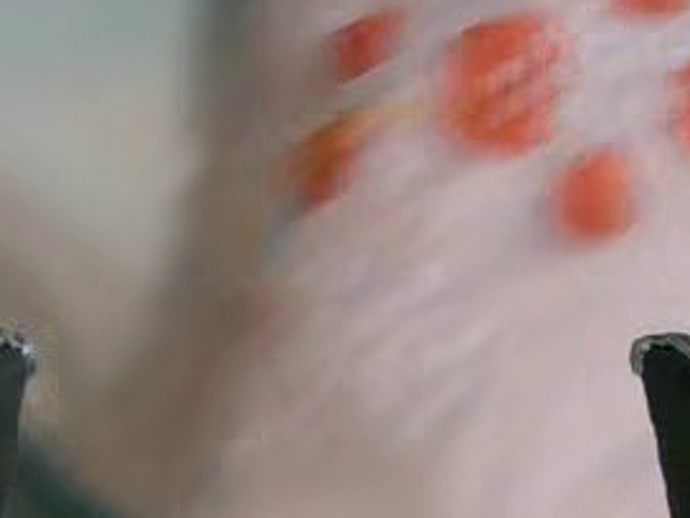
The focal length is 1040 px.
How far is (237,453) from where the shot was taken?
0.248 meters

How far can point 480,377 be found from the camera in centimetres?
23.9

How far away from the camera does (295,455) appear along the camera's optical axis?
0.790ft

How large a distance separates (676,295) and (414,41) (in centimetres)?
9.6

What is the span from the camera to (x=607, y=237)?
25.0cm

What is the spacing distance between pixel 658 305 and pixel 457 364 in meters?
0.048

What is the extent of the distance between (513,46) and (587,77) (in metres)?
0.021

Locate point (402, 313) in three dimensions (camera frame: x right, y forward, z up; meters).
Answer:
(0.013, 0.249, -0.013)

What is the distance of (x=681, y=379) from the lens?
0.354 ft

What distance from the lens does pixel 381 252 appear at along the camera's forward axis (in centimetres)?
25.6

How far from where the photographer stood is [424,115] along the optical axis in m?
0.270

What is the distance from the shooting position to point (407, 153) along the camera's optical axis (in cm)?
26.6

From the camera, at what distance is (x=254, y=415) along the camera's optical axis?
25.0 cm

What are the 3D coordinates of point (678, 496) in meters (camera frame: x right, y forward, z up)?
(0.034, 0.108, -0.024)

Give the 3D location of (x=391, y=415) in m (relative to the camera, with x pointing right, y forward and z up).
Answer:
(0.010, 0.239, -0.036)
